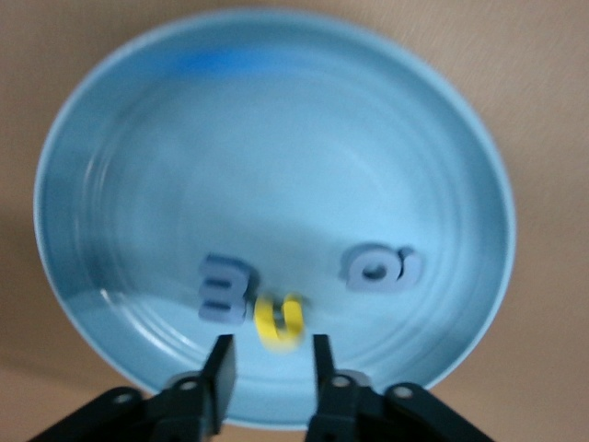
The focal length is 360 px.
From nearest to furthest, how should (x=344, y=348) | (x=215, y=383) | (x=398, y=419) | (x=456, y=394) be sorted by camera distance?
(x=398, y=419) → (x=215, y=383) → (x=344, y=348) → (x=456, y=394)

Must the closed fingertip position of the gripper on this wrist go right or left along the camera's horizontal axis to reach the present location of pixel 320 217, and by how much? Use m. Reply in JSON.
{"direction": "right", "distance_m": 0.021}

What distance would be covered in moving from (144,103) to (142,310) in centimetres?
10.4

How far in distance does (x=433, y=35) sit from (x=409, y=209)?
6.7 cm

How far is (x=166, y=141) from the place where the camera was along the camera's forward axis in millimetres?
143

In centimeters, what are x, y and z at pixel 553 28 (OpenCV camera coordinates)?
(9.3, -7.0, 12.7)

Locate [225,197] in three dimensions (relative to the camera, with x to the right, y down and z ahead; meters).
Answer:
(-0.031, -0.011, 0.156)

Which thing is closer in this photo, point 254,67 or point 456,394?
point 254,67

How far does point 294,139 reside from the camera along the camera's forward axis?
0.143 metres

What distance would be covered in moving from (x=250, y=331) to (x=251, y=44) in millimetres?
135

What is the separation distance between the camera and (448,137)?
0.131 meters

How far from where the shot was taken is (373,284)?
16.8cm

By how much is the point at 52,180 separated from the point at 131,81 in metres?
0.053

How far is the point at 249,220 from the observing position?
16.0 cm

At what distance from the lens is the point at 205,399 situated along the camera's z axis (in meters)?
0.111

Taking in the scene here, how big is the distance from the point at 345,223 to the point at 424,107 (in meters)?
0.057

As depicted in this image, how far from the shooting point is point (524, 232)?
16.2 centimetres

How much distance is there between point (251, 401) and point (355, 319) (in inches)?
2.96

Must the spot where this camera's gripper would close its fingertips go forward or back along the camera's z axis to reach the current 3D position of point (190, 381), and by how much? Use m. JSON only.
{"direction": "back", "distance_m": 0.047}

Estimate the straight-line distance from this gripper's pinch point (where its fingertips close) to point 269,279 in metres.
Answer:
0.034

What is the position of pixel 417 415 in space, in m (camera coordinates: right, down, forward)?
(0.033, 0.053, 0.097)

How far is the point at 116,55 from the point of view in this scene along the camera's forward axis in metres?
0.118

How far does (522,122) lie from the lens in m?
0.142

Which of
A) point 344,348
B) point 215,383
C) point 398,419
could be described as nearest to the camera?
point 398,419

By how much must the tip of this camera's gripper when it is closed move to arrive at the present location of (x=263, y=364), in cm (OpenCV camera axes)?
(-0.7, 1.8, 3.0)

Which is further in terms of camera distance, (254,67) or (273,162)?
(273,162)
